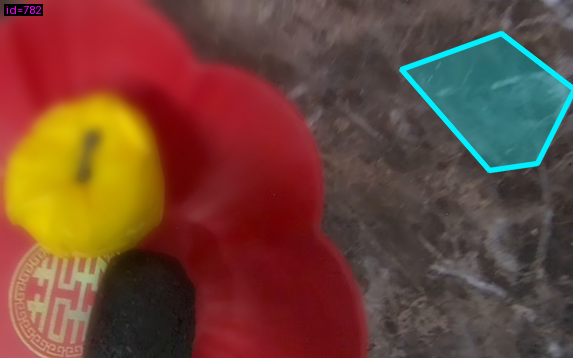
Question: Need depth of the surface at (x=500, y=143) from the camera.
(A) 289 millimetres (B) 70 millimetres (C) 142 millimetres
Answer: (A)

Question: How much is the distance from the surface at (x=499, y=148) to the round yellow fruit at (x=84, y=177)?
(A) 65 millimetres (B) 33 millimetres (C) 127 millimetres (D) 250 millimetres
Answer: (D)

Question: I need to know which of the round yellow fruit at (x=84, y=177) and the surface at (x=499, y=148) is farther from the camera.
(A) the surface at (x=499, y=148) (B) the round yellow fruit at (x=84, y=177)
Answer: (A)

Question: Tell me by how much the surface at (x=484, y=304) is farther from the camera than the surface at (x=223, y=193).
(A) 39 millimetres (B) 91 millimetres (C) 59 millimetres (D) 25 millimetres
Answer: (C)

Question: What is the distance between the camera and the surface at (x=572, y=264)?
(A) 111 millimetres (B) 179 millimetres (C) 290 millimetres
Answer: (C)

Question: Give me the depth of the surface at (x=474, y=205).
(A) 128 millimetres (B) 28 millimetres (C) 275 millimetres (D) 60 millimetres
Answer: (C)

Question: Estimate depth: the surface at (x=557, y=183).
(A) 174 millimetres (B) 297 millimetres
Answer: (B)

